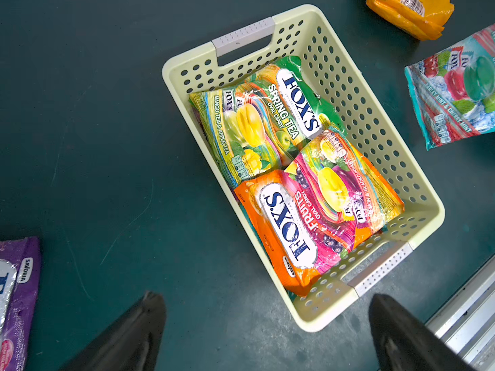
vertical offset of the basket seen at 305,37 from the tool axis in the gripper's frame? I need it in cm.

10.9 cm up.

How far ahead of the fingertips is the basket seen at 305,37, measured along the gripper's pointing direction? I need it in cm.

30.0 cm.

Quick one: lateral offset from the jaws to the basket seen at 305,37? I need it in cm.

5.3 cm right.

